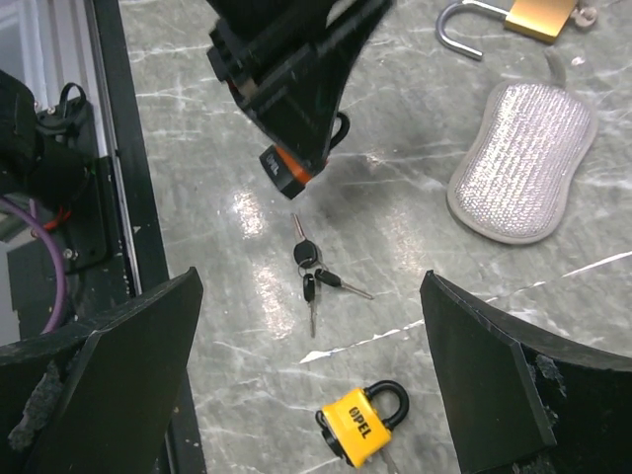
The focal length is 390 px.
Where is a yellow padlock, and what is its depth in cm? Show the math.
Pixel: (360, 423)
Opposite edges: (329, 447), (402, 386)
Apparent size = √((402 - 329)² + (447 - 386)²) = 95 px
Physical size ≈ 7.1 cm
Distance = focal length × physical size / apparent size = 390 × 7.1 / 95 = 29.1 cm
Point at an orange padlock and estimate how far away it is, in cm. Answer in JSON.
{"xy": [284, 170], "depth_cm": 28.2}
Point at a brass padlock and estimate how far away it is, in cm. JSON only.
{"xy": [538, 15], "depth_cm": 36.4}
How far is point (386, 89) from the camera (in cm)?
38.5
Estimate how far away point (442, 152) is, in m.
0.359
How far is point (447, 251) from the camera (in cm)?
33.5
